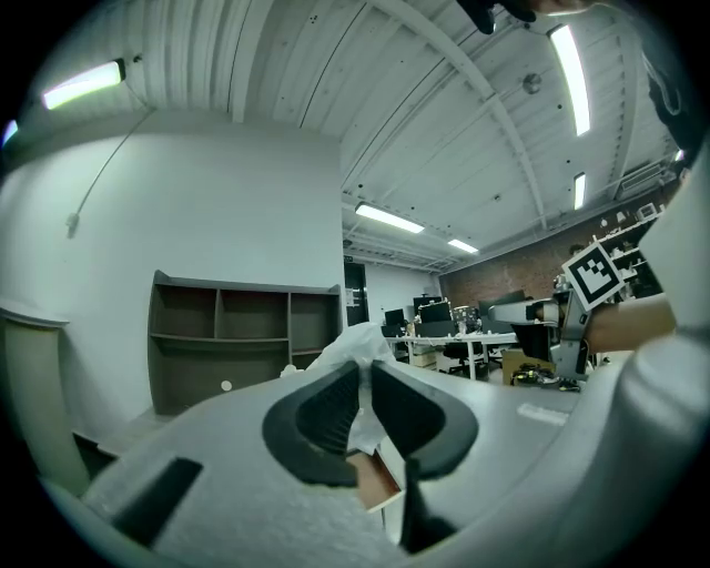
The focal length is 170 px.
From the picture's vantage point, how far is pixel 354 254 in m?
3.89

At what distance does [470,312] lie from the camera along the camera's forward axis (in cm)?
221.5

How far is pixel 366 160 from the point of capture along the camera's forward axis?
1695 mm

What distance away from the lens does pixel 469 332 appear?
2122mm

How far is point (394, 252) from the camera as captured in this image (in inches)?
167.29

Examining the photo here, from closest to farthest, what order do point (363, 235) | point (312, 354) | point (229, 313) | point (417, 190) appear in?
1. point (229, 313)
2. point (312, 354)
3. point (417, 190)
4. point (363, 235)

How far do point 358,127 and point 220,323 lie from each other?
194.0cm

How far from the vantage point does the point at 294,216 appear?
3.202 ft

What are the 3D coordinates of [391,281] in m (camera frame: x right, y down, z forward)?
(0.942, -0.034, 4.601)

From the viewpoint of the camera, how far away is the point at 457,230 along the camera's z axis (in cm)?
330.5

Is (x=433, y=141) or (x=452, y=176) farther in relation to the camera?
(x=452, y=176)

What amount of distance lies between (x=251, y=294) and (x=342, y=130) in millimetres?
1709

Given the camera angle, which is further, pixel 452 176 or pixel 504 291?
pixel 504 291

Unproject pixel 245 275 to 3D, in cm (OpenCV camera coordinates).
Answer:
(-56.5, -3.4, 75.8)

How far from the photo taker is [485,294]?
13.632ft

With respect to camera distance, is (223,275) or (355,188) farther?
(355,188)

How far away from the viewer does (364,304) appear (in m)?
4.08

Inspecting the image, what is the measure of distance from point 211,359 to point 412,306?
4.69 m

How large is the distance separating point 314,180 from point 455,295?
5.32 m

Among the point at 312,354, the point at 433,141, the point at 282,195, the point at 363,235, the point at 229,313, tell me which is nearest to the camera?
the point at 229,313

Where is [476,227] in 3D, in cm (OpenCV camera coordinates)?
(268.4, -123.0, 321.2)

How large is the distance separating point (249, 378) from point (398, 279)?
4.48 m

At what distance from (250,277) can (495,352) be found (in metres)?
3.77
